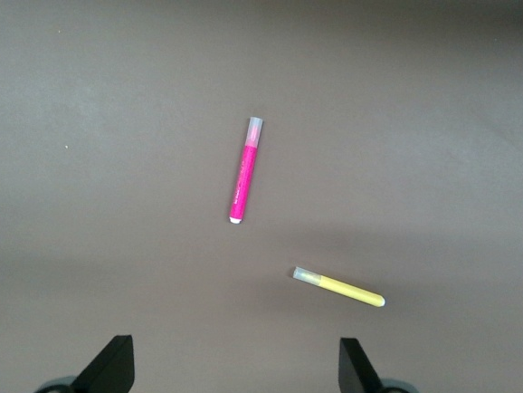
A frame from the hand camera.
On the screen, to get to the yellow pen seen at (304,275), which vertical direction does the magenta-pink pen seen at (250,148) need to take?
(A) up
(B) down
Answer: (B) down
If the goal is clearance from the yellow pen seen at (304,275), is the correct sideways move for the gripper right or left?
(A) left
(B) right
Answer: (A) left
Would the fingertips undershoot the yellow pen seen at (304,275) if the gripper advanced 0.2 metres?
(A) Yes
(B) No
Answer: (A) Yes
